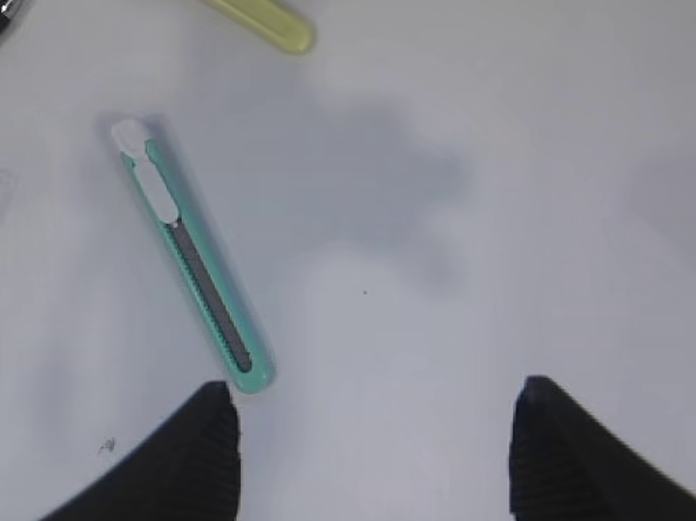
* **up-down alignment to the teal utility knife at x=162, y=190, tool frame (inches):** 0.8 down
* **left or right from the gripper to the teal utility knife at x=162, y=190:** left
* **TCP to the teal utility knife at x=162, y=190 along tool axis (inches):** 6.9
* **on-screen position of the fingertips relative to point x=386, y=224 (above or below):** below
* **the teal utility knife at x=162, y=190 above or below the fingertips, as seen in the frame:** above
